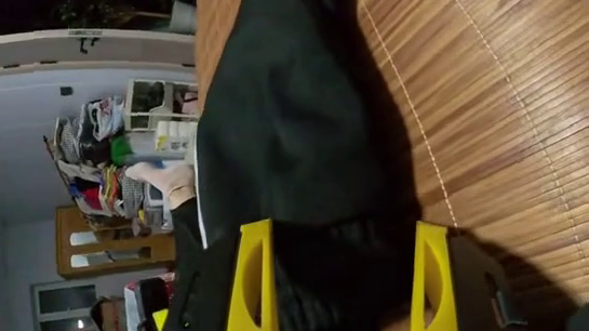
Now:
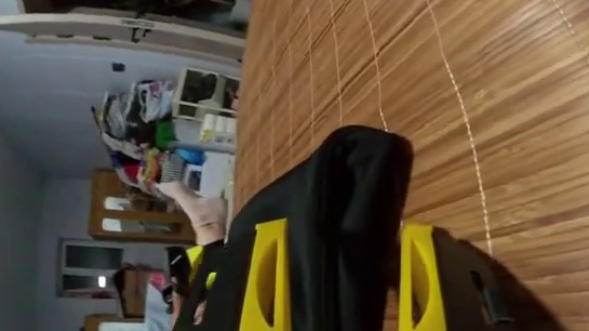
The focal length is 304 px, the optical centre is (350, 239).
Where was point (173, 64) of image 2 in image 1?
[119, 78]
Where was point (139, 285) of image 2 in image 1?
[118, 315]
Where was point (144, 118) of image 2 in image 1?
[97, 137]
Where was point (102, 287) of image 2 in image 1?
[81, 328]
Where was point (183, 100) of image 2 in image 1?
[133, 111]
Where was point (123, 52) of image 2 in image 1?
[70, 74]
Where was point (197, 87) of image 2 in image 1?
[145, 97]
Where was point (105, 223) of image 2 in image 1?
[73, 260]
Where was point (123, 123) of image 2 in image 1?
[77, 146]
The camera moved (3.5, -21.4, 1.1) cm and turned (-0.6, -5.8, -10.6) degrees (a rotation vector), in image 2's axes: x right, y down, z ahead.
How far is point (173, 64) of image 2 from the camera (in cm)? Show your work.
In image 1: (119, 78)
Lens distortion: too large to triangulate
Depth ≈ 212.2 cm
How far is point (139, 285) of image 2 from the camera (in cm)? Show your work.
In image 1: (118, 315)
Lens distortion: too large to triangulate
Depth ≈ 381.7 cm
